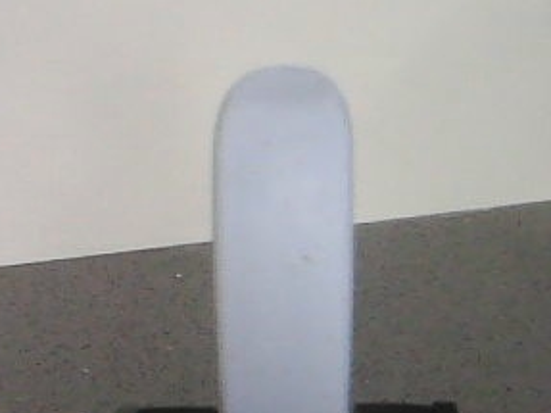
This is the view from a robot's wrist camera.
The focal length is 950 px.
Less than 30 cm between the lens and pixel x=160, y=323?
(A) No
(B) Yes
A
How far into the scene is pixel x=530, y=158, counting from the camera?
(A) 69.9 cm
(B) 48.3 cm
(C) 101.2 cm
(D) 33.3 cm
A
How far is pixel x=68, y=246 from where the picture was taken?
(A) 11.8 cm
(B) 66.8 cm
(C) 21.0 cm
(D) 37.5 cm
B
